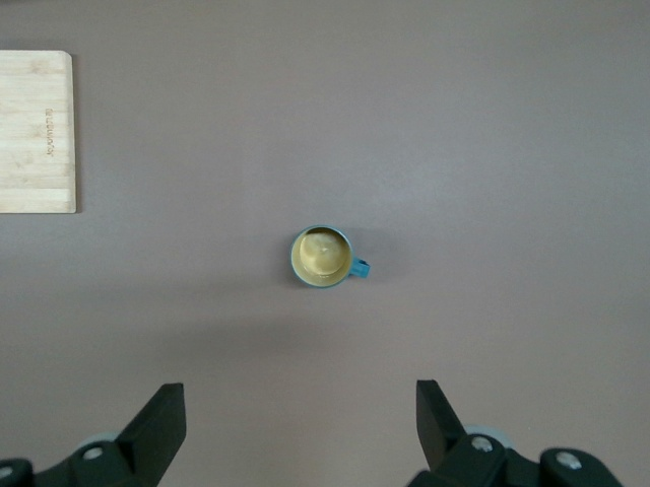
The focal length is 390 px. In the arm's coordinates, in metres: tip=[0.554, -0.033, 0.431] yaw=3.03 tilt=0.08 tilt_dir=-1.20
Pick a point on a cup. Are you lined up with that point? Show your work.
Cup: pixel (323, 261)
Spot straight below the gripper: (329, 273)
Gap right in the picture ≈ -0.008 m
Gap up in the picture ≈ 0.017 m
Picture right, in the arm's axes = (cos(yaw), sin(yaw)) = (cos(3.03), sin(3.03)) = (-0.994, 0.111)
Picture up, in the arm's axes = (-sin(yaw), cos(yaw)) = (-0.111, -0.994)
Move = gap right * picture right + gap up * picture up = -0.008 * (-0.994, 0.111) + 0.017 * (-0.111, -0.994) = (0.006, -0.018) m
New position = tip + move = (0.554, -0.033) + (0.006, -0.018) = (0.560, -0.051) m
Distance to move = sqrt(0.006^2 + (-0.018)^2) = 0.019 m
Lined up (within 0.02 m)? 0.019 < 0.02, so yes
